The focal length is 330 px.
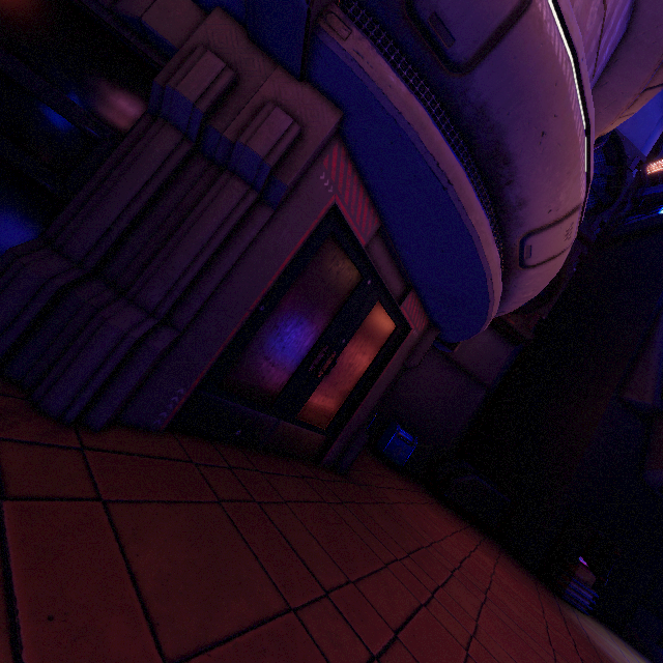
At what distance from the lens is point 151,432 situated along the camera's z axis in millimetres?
2752

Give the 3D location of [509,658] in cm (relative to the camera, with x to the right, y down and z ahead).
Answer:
(175, 321, 326)

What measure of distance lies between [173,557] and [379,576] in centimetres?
212

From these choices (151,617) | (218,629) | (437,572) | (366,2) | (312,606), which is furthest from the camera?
(437,572)

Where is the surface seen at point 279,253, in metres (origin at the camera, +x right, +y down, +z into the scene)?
(-0.46, -0.69, 2.91)

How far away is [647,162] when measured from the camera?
21781 millimetres

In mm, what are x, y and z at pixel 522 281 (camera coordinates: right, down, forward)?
(2329, -612, 4039)

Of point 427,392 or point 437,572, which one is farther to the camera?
point 427,392

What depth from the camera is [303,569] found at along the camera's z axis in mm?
2385

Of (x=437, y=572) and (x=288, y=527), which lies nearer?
(x=288, y=527)

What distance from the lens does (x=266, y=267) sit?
9.45 ft

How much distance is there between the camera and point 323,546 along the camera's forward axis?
2.89m

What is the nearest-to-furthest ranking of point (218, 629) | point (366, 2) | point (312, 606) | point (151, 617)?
point (151, 617) < point (218, 629) < point (312, 606) < point (366, 2)

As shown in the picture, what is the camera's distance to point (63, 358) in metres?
2.14

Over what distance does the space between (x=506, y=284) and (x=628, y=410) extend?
978 cm

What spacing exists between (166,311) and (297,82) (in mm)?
1975

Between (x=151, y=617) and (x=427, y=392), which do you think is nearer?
(x=151, y=617)

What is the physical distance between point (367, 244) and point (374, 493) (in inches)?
168

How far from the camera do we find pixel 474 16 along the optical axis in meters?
2.14

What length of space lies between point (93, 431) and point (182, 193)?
1.82 metres

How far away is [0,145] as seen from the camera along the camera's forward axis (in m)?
2.54

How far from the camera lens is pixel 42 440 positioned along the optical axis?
1.89 metres

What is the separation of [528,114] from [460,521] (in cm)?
975
